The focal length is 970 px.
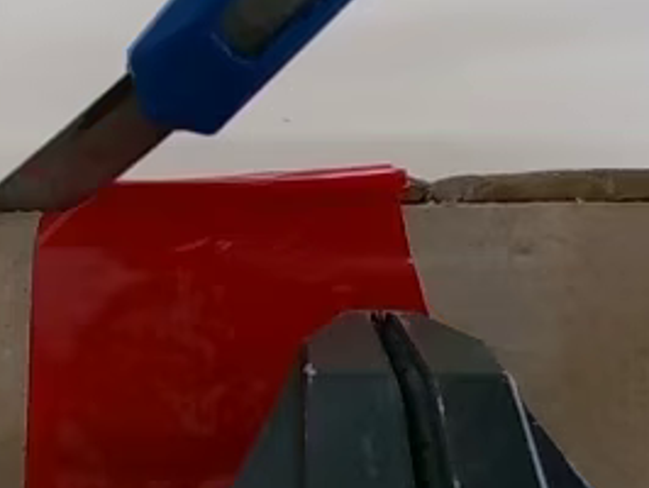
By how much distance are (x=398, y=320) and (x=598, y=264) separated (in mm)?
45

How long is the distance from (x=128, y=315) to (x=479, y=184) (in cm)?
4.9

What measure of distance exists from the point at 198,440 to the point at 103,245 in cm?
3.0

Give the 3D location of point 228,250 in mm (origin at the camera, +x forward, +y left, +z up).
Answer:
(114, 11, -1)

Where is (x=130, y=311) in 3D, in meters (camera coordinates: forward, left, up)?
(0.109, 0.022, -0.008)

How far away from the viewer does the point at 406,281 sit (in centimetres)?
11.3

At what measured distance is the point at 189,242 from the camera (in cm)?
11.5

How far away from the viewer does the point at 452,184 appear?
128 millimetres

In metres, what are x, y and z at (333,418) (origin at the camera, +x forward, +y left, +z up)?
(0.068, -0.001, -0.012)

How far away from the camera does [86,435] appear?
0.098 metres

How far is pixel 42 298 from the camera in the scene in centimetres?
11.1

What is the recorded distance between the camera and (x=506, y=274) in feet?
0.383

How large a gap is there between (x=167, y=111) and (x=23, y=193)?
0.021m

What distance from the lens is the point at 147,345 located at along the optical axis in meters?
0.106

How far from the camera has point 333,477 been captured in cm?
6.3

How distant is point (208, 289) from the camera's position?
0.111 m
